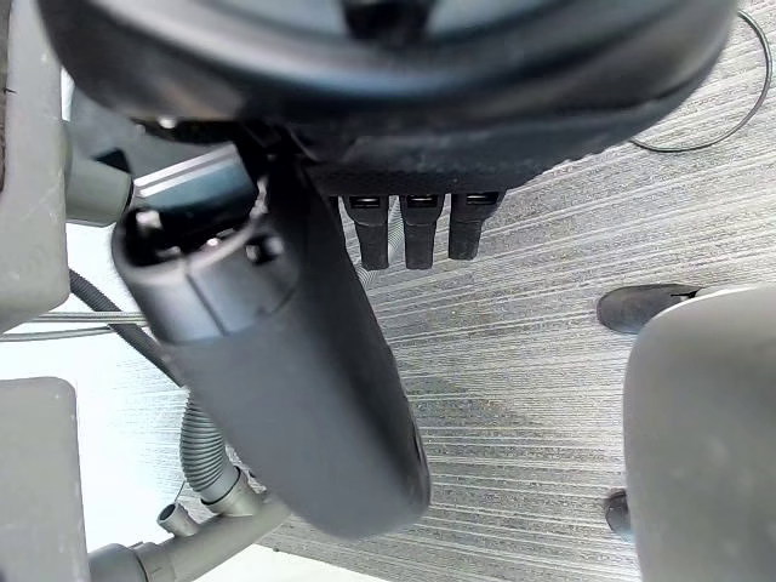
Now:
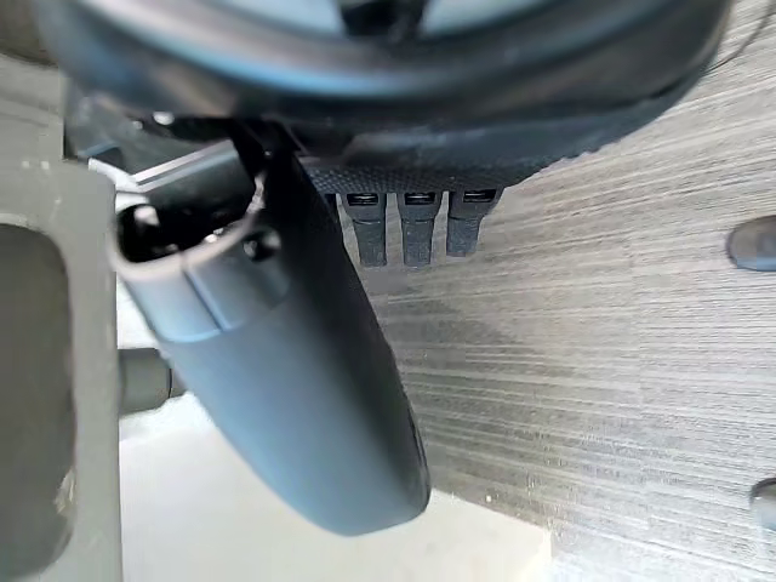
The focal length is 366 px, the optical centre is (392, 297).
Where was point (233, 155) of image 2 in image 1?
on the gripper
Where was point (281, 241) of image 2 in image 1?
on the gripper
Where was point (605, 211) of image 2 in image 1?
[607, 279]
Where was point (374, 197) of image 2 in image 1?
on the gripper
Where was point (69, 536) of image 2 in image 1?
out of view
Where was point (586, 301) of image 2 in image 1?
[599, 373]
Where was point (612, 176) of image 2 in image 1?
[609, 243]
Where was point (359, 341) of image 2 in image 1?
on the gripper
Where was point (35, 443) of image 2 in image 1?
out of view
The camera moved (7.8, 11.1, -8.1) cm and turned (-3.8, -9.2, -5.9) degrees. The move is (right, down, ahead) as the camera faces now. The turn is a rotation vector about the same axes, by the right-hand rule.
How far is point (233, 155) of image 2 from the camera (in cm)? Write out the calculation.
Match in image 1: it moves with the camera, so can't triangulate
Estimated depth ≈ 4.9 cm
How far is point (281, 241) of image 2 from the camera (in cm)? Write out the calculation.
Match in image 1: it moves with the camera, so can't triangulate
Estimated depth ≈ 4.9 cm
